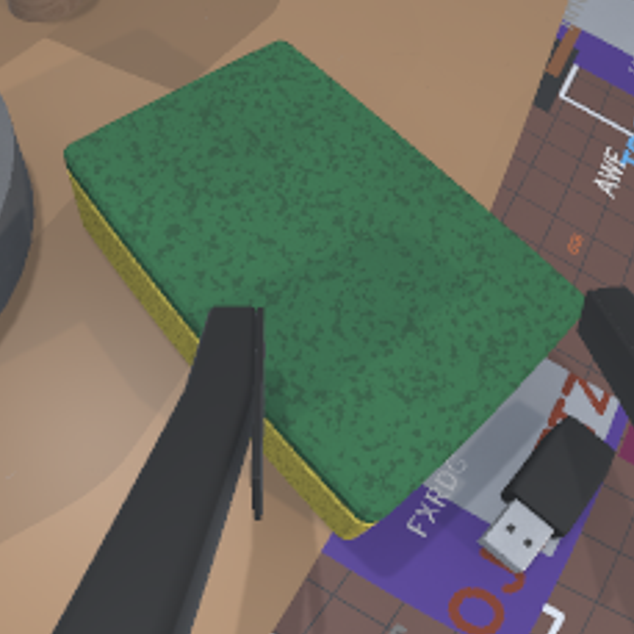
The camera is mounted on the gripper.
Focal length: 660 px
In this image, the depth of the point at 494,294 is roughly 14cm.
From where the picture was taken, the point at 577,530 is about 15cm away.
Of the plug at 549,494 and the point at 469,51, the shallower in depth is the plug at 549,494.
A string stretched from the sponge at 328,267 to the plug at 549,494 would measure 7cm.
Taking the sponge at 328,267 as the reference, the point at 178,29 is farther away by 7cm.
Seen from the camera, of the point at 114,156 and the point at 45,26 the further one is the point at 45,26.
